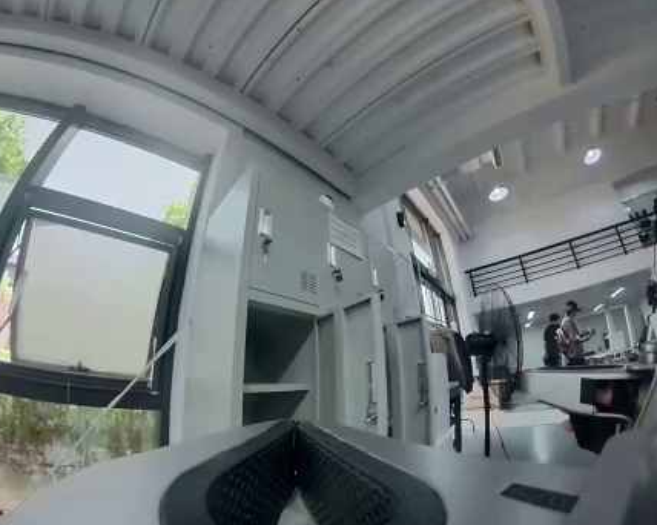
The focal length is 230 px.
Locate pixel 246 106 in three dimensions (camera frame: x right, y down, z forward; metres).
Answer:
(-0.508, -1.063, 1.387)

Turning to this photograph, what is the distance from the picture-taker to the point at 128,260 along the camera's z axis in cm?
98.0

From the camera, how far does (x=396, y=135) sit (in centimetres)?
183.9

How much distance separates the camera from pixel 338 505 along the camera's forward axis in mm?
57

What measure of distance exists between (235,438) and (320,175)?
205.2 cm

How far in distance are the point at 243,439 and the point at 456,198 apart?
7180 mm

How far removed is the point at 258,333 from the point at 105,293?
2.811 ft

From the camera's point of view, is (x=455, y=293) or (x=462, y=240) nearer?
(x=455, y=293)

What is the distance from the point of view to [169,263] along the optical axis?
3.522 feet

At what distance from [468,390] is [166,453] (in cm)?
315.9

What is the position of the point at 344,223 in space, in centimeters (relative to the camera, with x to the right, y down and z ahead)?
(7.1, -17.2, 102.8)

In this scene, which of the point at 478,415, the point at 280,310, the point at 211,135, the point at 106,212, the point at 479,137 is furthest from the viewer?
the point at 478,415

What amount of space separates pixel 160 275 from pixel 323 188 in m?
1.395

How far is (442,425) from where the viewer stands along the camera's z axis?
42.71 inches

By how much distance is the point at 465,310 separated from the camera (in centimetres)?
543.1

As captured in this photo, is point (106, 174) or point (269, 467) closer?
point (269, 467)

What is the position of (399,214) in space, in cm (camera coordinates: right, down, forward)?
(94.6, -65.1, 309.8)

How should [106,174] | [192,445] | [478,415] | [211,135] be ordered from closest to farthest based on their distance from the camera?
1. [192,445]
2. [106,174]
3. [211,135]
4. [478,415]

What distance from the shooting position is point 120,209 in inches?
36.94

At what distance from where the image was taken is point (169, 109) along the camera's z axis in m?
1.121

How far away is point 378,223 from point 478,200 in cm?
559.2

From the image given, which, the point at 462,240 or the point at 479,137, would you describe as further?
the point at 462,240

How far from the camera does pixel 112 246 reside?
36.79 inches
